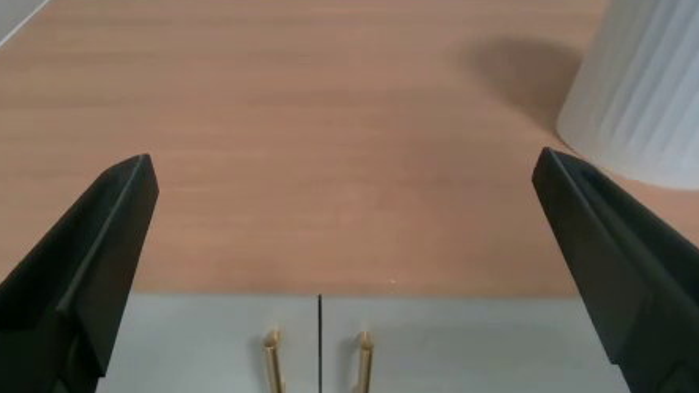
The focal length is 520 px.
- I want to know how far the spot at pixel (671, 79) is from the camera.
Options: 0.776 meters | 0.437 meters | 0.247 meters
- 0.437 meters
- What's the depth to the spot at pixel (166, 303)?
Options: 0.395 meters | 0.231 meters
- 0.395 meters
- distance from camera to the spot at pixel (362, 273)?
Options: 0.399 meters | 0.115 meters | 0.174 meters | 0.263 meters
- 0.399 meters
- Estimate how far from the lens the spot at pixel (420, 86) is.
Options: 2.096 meters | 1.138 meters | 3.863 meters | 0.617 meters
- 0.617 meters
- I'd like the distance from the camera to the spot at pixel (278, 247).
Options: 0.416 meters | 0.098 meters | 0.047 meters | 0.202 meters
- 0.416 meters
- At what distance from the camera does the spot at pixel (262, 97) appear?
Options: 1.140 meters | 0.585 meters
- 0.585 meters
- distance from camera to the spot at pixel (305, 74)?
Options: 0.071 meters | 0.146 meters | 0.627 meters | 0.303 meters
- 0.627 meters
- If you measured straight from the spot at pixel (420, 86) to the spot at pixel (671, 79) with a ruler, what would you get?
Options: 0.256 meters | 0.136 meters
- 0.256 meters
